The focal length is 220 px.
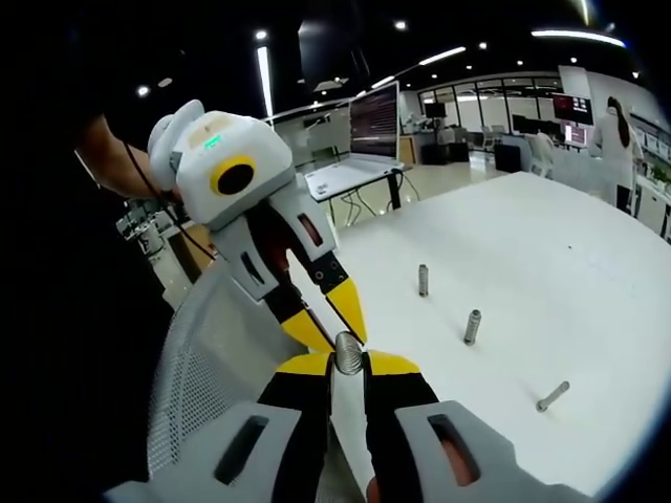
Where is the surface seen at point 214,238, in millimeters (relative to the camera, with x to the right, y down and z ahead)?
(-94, -13, 142)

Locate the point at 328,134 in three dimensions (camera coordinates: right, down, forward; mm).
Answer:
(-426, -3418, 5576)

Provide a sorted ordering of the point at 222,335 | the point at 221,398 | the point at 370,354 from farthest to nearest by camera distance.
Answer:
the point at 222,335
the point at 221,398
the point at 370,354

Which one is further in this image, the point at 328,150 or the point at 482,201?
the point at 328,150

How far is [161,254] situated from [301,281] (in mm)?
5706

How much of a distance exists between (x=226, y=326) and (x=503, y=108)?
6356 millimetres

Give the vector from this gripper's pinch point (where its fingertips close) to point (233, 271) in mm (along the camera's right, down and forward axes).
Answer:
(-81, -51, 17)

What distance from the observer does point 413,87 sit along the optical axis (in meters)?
4.748

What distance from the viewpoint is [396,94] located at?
457mm

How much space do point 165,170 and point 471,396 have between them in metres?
0.342

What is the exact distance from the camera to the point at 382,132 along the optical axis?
0.577 metres

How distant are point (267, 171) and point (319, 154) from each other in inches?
251.03

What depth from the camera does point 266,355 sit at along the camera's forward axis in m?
0.288

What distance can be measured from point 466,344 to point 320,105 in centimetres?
662.9

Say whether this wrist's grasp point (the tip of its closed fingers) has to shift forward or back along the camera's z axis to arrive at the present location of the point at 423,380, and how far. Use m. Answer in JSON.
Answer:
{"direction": "back", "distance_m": 0.051}

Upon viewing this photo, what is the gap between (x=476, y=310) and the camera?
22.6 centimetres

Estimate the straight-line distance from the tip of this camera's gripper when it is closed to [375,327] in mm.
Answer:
207

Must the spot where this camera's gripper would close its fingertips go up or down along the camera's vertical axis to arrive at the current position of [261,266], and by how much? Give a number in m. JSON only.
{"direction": "up", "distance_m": 0.055}

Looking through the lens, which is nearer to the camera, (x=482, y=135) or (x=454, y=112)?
(x=482, y=135)

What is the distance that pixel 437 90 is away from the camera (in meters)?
4.468

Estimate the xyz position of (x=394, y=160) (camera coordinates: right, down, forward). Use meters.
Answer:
(0.138, -0.260, 0.556)

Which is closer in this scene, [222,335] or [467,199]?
[222,335]

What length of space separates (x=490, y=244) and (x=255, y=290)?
1.553 ft

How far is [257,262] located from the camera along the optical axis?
0.476 ft

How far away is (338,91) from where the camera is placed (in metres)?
5.027

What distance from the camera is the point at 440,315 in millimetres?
305

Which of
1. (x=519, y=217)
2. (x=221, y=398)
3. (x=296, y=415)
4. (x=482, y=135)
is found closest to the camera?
(x=296, y=415)
